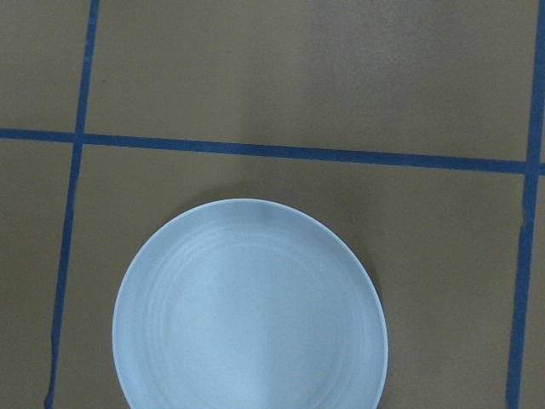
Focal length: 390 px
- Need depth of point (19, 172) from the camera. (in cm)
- Roughly 39.9 cm from the viewpoint.
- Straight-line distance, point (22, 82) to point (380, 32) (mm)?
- It comes to 356 mm.
